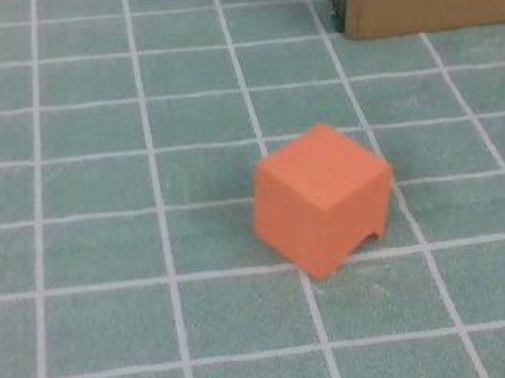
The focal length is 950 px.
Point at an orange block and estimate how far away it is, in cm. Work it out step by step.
Location: (320, 198)
Endpoints: (279, 252), (359, 145)
Span in the image = sqrt((359 - 279)^2 + (252 - 145)^2) = 134 px
Real span: about 5.0 cm
Depth = focal length * real span / span in the image = 950 * 5.0 / 134 = 35.4 cm
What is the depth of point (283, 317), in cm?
33.6
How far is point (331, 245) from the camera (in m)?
0.343
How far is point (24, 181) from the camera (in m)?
0.397
